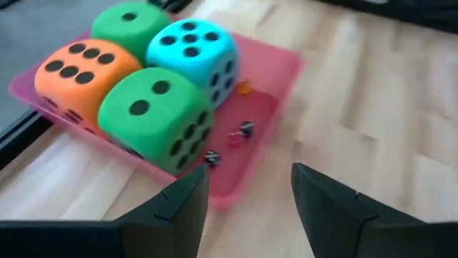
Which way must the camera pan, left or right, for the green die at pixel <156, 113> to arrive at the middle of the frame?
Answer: left
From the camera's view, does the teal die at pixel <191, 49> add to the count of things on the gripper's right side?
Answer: no
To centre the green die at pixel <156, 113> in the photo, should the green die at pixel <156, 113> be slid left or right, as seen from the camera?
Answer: right
